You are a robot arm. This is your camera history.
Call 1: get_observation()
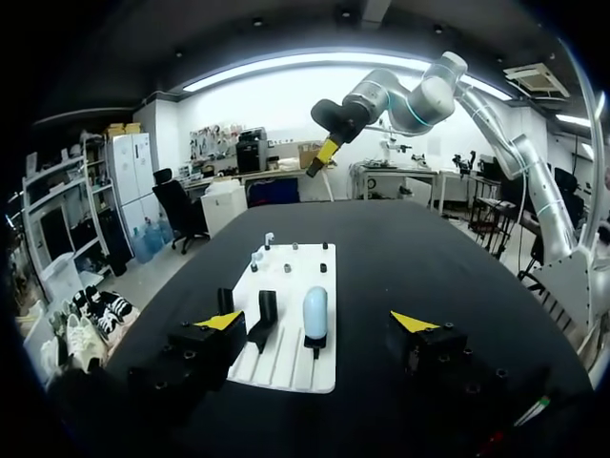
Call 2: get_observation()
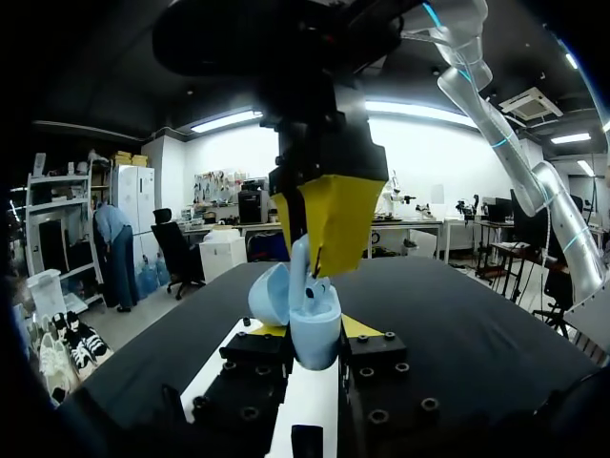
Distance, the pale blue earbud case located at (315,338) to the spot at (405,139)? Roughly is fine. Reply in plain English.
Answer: Around 3.5m.
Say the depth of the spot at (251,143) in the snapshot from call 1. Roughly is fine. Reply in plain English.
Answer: Roughly 2.4m from the viewpoint.
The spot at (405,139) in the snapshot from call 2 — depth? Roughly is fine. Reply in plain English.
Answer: Somewhere near 2.8m.
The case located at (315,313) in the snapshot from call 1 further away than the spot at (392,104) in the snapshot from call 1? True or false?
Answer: False
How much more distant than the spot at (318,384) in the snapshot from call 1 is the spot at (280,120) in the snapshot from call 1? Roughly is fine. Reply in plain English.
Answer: Around 2.5m, I think.
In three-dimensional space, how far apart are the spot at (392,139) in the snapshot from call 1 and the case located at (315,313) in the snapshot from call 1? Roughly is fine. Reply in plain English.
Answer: Roughly 2.8m.
